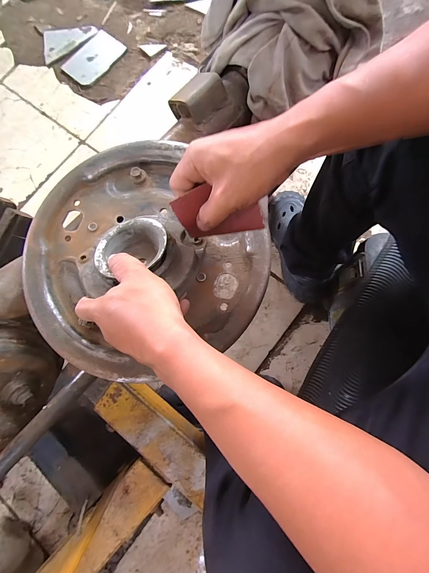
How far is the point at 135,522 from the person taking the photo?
0.44 meters

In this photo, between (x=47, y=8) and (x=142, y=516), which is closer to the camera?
(x=142, y=516)

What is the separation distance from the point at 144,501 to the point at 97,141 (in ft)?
2.90

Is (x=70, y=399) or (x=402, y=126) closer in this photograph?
(x=402, y=126)

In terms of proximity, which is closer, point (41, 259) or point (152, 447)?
point (41, 259)

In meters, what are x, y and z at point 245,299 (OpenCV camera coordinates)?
(0.036, 0.015, 0.310)

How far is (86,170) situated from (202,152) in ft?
0.65

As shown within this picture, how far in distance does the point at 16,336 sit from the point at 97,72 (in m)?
0.86

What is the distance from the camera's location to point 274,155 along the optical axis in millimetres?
215

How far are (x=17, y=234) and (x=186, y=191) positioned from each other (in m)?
0.43

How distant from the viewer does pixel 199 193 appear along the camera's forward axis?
0.856 ft

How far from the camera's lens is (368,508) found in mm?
130

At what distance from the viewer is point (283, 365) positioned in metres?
0.63

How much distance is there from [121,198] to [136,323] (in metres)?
0.21

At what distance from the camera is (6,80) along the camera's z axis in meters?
0.82

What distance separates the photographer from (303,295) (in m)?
0.61

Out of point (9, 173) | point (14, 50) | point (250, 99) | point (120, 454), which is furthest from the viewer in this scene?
point (14, 50)

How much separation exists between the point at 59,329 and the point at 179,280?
15.4 centimetres

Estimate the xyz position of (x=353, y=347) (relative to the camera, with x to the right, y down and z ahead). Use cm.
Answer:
(21.8, 9.6, 42.4)

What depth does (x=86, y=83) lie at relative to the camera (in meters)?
0.82

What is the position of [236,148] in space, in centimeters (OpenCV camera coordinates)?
(1.8, -11.3, 22.1)

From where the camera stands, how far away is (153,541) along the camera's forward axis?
0.56 m

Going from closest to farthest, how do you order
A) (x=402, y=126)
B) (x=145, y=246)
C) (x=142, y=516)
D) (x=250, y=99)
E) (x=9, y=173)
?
1. (x=402, y=126)
2. (x=145, y=246)
3. (x=250, y=99)
4. (x=142, y=516)
5. (x=9, y=173)
